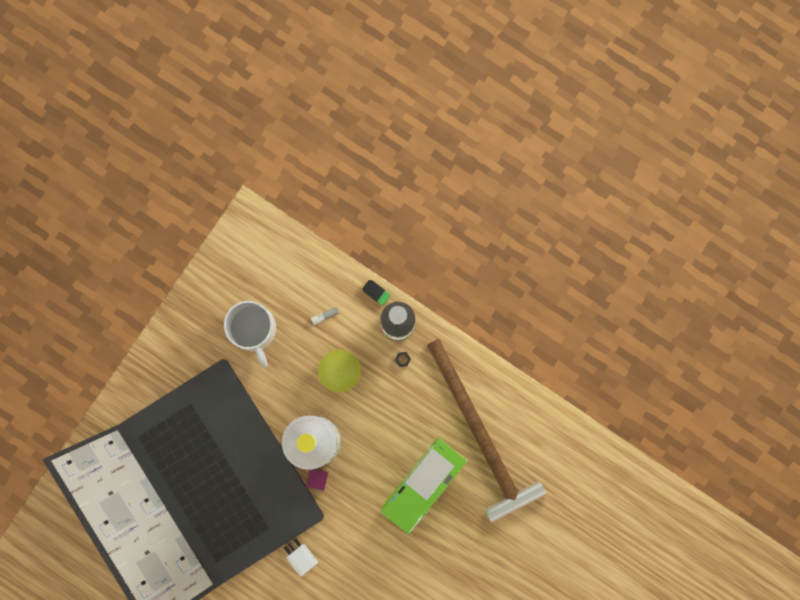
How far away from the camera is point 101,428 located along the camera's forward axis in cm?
275.4

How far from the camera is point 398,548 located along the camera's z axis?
107.74 inches

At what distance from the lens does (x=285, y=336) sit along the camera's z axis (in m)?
2.77

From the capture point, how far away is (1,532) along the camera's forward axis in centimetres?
344.4

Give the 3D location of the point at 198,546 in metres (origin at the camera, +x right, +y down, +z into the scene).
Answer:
(-0.357, 0.437, 2.725)

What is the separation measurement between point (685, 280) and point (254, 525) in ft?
4.15

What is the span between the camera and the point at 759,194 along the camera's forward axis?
350.9 centimetres

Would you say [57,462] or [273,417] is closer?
[57,462]

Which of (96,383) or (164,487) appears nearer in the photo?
(164,487)

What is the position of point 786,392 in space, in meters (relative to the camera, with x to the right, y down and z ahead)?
(0.872, 0.209, 3.471)

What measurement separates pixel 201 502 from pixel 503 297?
1.03 m

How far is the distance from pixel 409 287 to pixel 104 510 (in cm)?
110.1

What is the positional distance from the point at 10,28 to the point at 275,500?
1440 millimetres

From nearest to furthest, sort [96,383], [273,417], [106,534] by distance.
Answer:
[106,534]
[273,417]
[96,383]

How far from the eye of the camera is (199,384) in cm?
274.9

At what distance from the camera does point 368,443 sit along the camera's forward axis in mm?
2752

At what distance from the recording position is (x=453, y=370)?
274.1 cm
